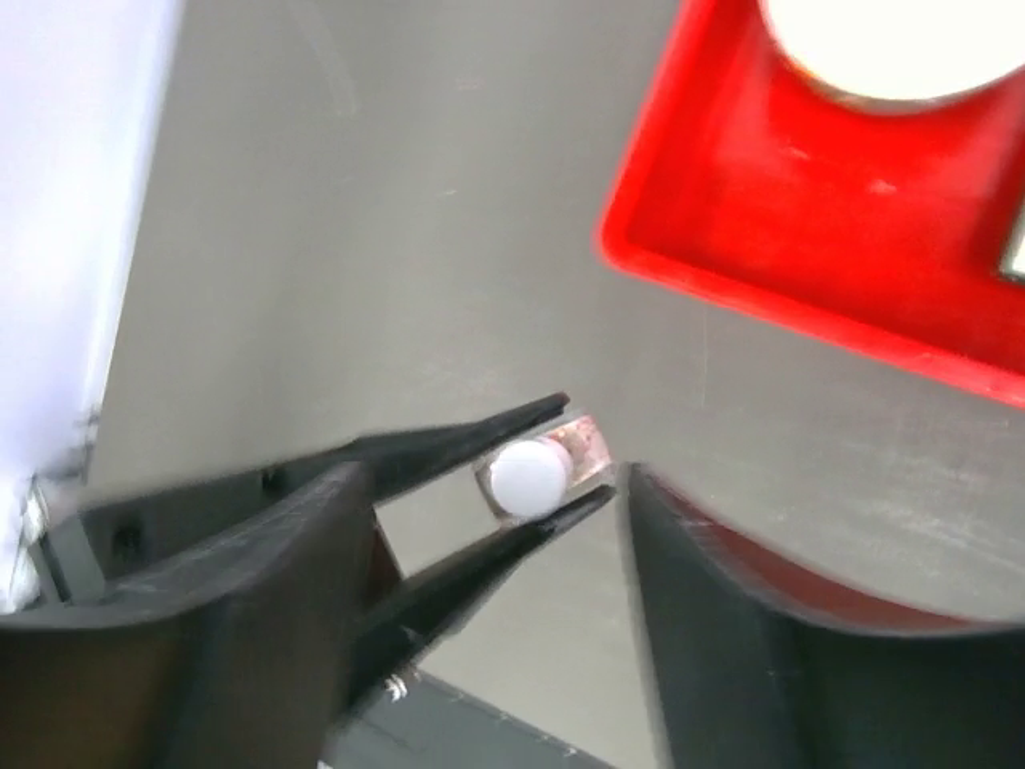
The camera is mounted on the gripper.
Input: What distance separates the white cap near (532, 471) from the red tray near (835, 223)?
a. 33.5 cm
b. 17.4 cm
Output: a.
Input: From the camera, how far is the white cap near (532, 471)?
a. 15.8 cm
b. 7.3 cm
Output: a.
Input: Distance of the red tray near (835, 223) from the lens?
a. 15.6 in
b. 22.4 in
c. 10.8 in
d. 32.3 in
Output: a.
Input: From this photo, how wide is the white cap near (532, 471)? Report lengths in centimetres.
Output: 2.1 cm
